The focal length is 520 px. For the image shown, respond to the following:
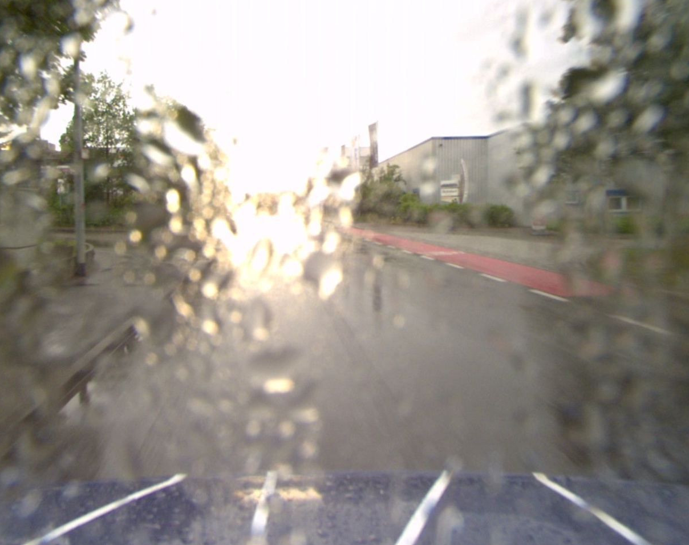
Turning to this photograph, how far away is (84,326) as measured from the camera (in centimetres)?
647

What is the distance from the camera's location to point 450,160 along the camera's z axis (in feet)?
118

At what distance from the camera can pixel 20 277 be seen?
25.7ft

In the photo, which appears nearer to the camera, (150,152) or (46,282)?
(46,282)

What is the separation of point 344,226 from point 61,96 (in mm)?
21369

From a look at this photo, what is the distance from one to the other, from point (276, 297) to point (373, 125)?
110 feet

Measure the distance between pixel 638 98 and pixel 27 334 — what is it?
1055 cm

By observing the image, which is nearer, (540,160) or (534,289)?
(534,289)

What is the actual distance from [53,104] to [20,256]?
758cm

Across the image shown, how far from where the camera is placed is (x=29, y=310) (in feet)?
23.6

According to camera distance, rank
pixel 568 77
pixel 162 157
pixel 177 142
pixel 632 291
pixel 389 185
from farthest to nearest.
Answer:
1. pixel 389 185
2. pixel 177 142
3. pixel 162 157
4. pixel 568 77
5. pixel 632 291

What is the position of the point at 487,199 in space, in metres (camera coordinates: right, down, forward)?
(8.03, -4.35, 31.17)

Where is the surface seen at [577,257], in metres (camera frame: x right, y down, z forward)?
(5.73, -0.47, 14.10)

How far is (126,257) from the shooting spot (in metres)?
14.9

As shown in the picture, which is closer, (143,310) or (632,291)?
(143,310)

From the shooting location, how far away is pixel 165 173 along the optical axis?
31221mm

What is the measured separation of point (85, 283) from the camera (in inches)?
376

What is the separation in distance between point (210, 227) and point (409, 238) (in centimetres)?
1663

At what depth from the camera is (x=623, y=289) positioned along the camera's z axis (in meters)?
9.55

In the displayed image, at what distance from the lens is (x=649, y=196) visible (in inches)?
1250

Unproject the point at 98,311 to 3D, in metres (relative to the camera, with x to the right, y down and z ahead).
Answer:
(-3.69, 0.58, 7.40)

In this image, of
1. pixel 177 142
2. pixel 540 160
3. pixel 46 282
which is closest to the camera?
pixel 46 282

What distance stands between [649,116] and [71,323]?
32.3ft
